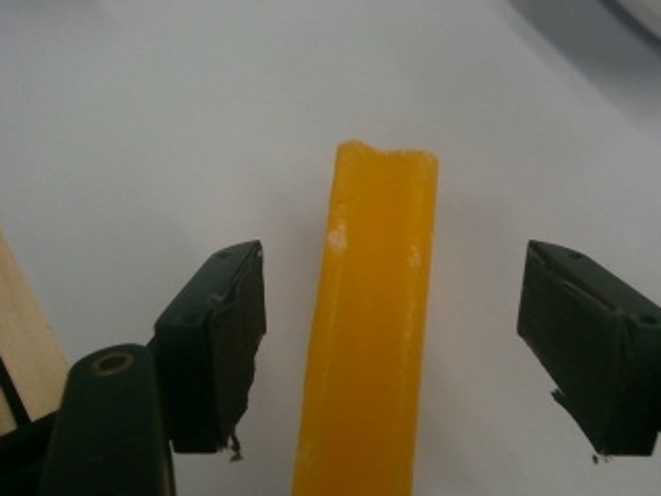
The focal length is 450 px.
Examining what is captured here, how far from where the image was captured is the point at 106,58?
20.8 centimetres

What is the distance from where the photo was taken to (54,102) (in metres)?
0.20

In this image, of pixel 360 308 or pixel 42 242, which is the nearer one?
pixel 360 308

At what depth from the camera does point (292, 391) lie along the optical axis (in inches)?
6.80

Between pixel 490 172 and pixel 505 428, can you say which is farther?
pixel 490 172

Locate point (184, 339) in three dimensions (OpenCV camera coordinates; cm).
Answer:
(-2.2, 1.4, 6.9)

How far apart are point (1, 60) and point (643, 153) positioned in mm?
287

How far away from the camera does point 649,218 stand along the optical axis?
17.7 cm

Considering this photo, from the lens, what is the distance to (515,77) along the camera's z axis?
0.20 meters

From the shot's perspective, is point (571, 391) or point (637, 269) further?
point (637, 269)

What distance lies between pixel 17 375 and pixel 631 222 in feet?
0.83

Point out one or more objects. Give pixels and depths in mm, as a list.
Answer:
- yellow bar [372, 319]: 111 mm

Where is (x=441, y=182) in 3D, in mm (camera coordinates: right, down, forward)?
(47, -27, 187)

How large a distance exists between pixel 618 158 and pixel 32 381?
256 millimetres

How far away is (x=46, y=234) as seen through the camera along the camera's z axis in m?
0.19

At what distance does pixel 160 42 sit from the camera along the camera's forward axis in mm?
209

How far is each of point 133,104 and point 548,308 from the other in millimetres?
190

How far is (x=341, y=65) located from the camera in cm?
20.1
